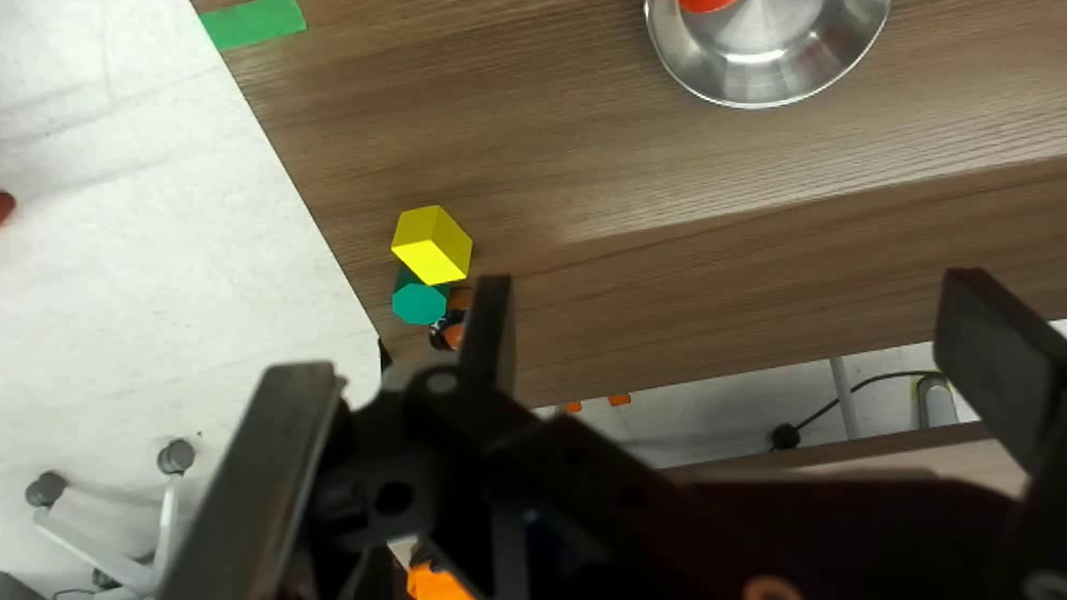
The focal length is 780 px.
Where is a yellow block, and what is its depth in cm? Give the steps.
Location: (431, 245)
Endpoints: (402, 213), (464, 278)
Apparent size = sqrt((464 - 402)^2 + (278 - 213)^2) = 90 px
Physical size: about 6.2 cm
Distance from the camera = focal length * physical size / apparent size = 780 * 6.2 / 90 = 53.7 cm
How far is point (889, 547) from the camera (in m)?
0.085
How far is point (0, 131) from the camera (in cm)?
122.9
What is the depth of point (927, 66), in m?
0.475
